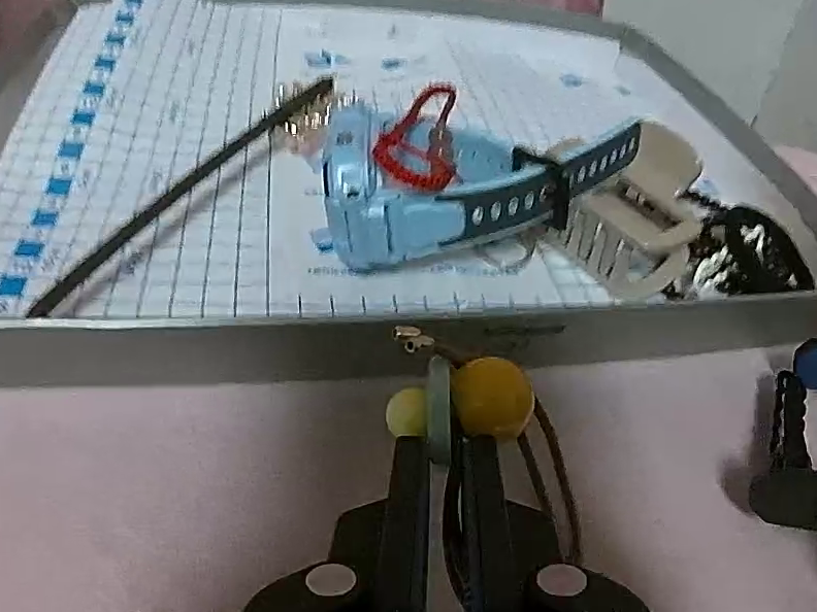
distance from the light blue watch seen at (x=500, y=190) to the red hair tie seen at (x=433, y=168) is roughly 2 centimeters
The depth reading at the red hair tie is 18 centimeters.
